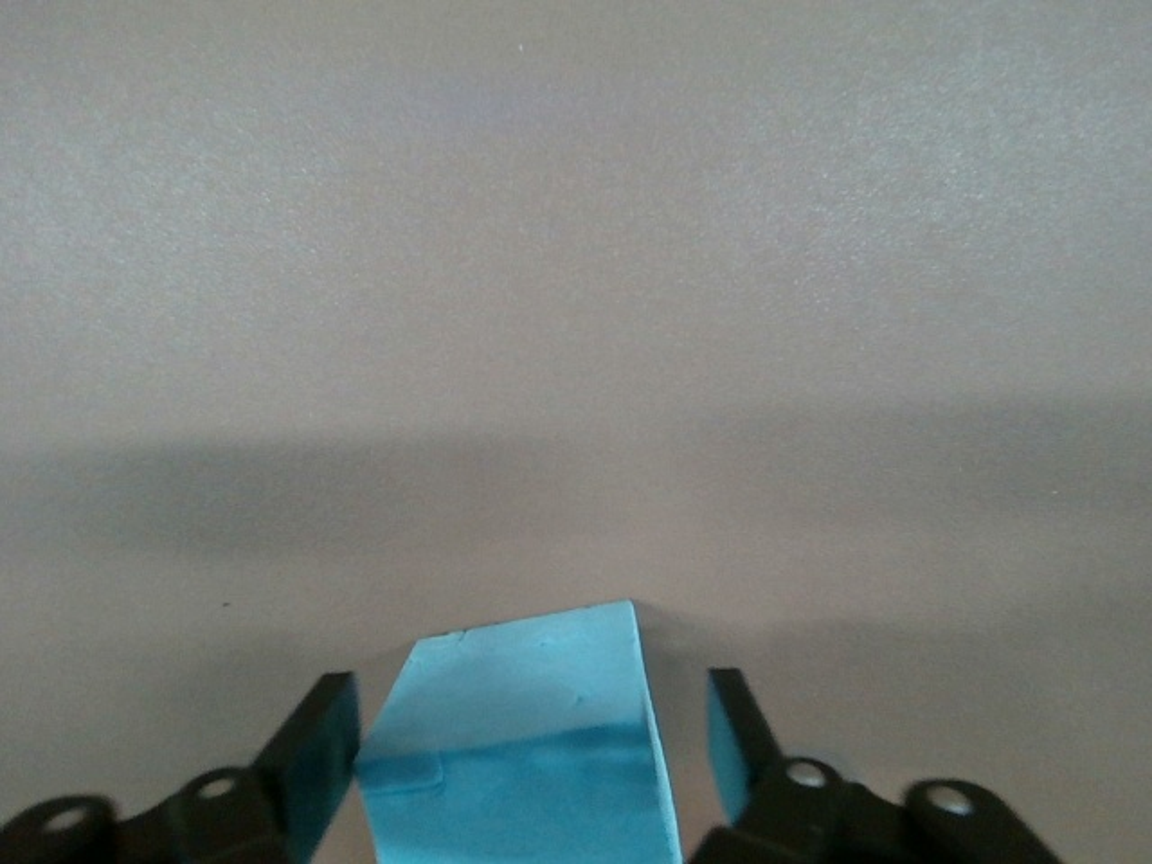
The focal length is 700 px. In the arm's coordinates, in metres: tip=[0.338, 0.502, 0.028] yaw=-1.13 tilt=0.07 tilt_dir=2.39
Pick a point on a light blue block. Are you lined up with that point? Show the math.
Light blue block: at (522, 749)
Going straight down, the gripper lands at: (534, 688)
Gap right in the image ≈ 0.002 m
Gap up in the image ≈ 0.007 m (as if seen from straight overhead; perspective puts the point's pixel below the landing spot)
Image right, in the arm's axes = (cos(yaw), sin(yaw)) = (cos(-1.13), sin(-1.13)) = (0.427, -0.904)
Image up, in the arm's axes = (-sin(yaw), cos(yaw)) = (0.904, 0.427)
Move = gap right × image right + gap up × image up = 0.002 × (0.427, -0.904) + 0.007 × (0.904, 0.427) = (0.007, 0.001) m
Target = tip + move = (0.338, 0.502) + (0.007, 0.001) = (0.345, 0.503) m
Distance to move = √(0.007² + 0.001²) = 0.007 m
Lined up (within 0.02 m)? 0.007 < 0.02, so yes
